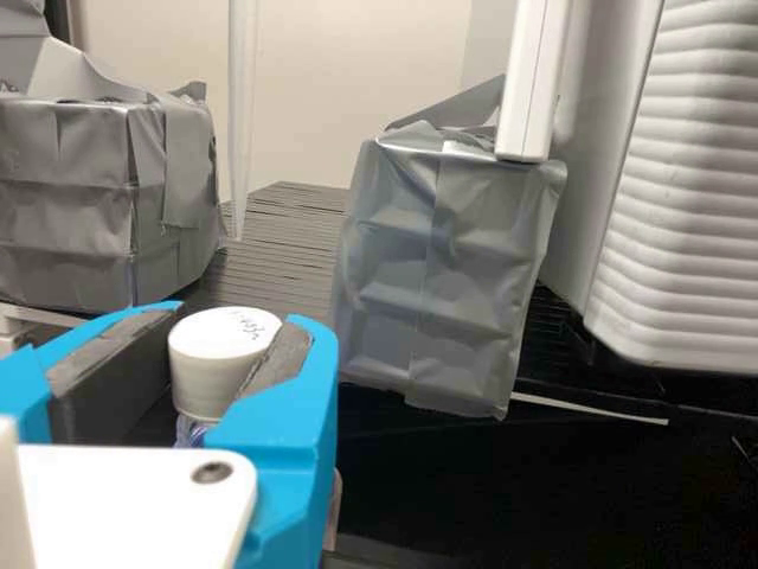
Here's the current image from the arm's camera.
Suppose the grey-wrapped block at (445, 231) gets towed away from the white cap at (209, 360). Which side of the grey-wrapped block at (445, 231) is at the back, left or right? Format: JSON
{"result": "left"}
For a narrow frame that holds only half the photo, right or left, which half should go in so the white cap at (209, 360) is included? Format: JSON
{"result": "left"}
